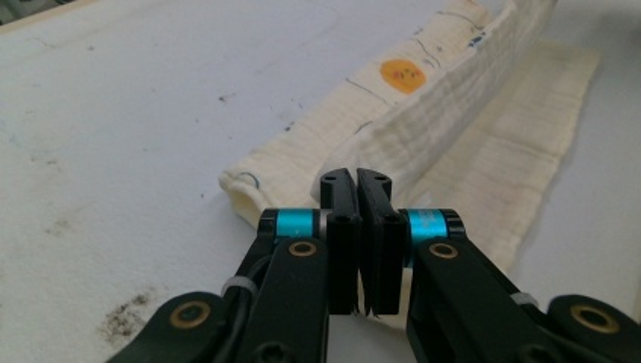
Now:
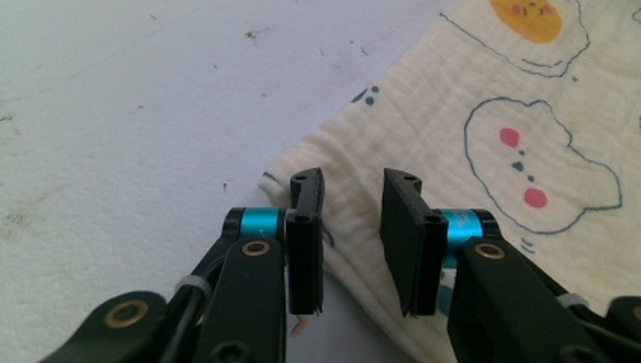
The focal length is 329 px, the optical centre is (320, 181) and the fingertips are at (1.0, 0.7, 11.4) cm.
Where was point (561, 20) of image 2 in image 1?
[425, 79]
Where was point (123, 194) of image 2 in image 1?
[133, 204]
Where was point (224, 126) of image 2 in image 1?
[202, 159]
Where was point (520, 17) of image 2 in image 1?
[398, 79]
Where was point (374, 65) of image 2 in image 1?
[306, 114]
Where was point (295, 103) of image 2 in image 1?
[251, 142]
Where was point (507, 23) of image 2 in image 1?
[388, 82]
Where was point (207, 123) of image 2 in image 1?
[191, 157]
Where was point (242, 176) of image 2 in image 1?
[214, 189]
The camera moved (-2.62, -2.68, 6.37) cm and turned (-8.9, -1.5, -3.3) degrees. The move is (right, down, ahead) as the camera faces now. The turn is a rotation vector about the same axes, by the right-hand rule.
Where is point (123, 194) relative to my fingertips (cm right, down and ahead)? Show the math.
In image 1: (133, 204)
Lens distortion: small
Corrected for the turn = (133, 204) rotated by (8.9, 1.5, 3.3) degrees = (144, 142)
Disparity in y = 142 − 194 = -52 px
Pixels from centre = 142 − 181 = -39 px
Depth = (focal length × move down − pixels from centre × move ahead) ÷ disparity = (329 × (-2.68) − (-39) × 6.37) ÷ (-52) = (-881.72 − (-248.43)) ÷ (-52) = -633.29 ÷ (-52) = 12.2 cm
Right of the camera = (x − centre x) × depth ÷ focal length = (123 − 320) × 12.2 ÷ 329 = -7.3 cm
Down from the camera = (y − centre y) × depth ÷ focal length = (194 − 181) × 12.2 ÷ 329 = 0.5 cm
Offset = (right, down, depth) − fingertips = (-7.3, 0.5, 12.2) − (1.0, 0.7, 11.4) = (-8.3, -0.2, 0.8) cm
Between the fingers? no
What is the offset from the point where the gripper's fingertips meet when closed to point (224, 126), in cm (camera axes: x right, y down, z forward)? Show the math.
In image 1: (202, 159)
Lens distortion: small
Corrected for the turn = (202, 159) rotated by (8.9, 1.5, 3.3) degrees = (212, 100)
Disparity in y = 100 − 126 = -26 px
Pixels from centre = 100 − 181 = -81 px
Depth = (focal length × move down − pixels from centre × move ahead) ÷ disparity = (329 × (-2.68) − (-81) × 6.37) ÷ (-26) = (-881.72 − (-515.97)) ÷ (-26) = -365.75 ÷ (-26) = 14.1 cm
Right of the camera = (x − centre x) × depth ÷ focal length = (224 − 320) × 14.1 ÷ 329 = -4.1 cm
Down from the camera = (y − centre y) × depth ÷ focal length = (126 − 181) × 14.1 ÷ 329 = -2.4 cm
Offset = (right, down, depth) − fingertips = (-4.1, -2.4, 14.1) − (1.0, 0.7, 11.4) = (-5.1, -3.1, 2.7) cm
Between the fingers? no
